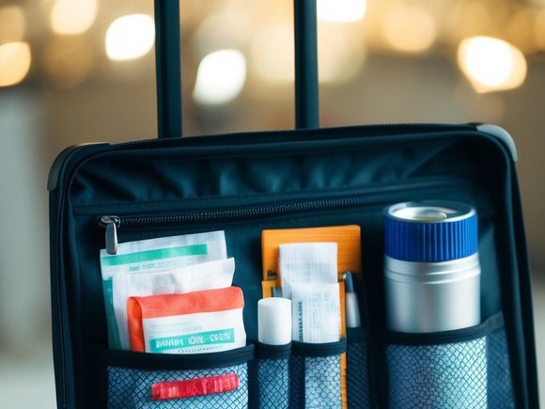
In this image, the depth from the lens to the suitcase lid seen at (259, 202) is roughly 178 centimeters.
